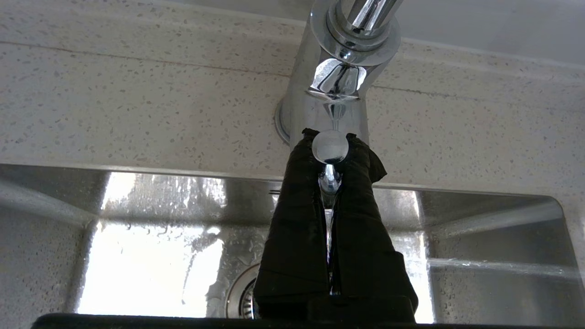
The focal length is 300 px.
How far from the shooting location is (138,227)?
14.72 inches

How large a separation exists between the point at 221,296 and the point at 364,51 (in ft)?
1.15

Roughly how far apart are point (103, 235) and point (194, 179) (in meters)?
0.22

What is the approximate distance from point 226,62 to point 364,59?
0.13 meters

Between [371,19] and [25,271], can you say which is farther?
[25,271]

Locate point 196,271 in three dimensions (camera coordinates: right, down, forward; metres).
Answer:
(-0.126, 0.136, 0.386)

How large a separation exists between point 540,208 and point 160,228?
0.42 m

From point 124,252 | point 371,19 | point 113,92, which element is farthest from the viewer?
point 124,252

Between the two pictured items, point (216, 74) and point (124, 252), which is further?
point (124, 252)

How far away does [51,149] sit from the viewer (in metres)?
0.21

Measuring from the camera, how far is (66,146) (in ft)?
0.70

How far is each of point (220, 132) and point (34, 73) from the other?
14.2 centimetres

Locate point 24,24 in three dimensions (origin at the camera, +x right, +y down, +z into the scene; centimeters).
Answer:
(-19.5, -10.3, 21.6)

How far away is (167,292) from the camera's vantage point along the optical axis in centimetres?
37.4

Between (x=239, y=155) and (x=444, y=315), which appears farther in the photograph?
(x=444, y=315)

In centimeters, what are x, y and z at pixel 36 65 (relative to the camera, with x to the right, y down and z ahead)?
(-19.3, -7.6, 22.3)

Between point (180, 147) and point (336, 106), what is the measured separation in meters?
0.12

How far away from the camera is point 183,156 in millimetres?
225

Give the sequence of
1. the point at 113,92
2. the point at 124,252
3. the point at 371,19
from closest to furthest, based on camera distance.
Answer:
1. the point at 371,19
2. the point at 113,92
3. the point at 124,252

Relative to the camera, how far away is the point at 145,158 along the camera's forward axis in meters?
0.22

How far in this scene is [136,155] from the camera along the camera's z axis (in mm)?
220

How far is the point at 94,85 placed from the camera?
0.23 metres

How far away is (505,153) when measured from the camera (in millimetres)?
276
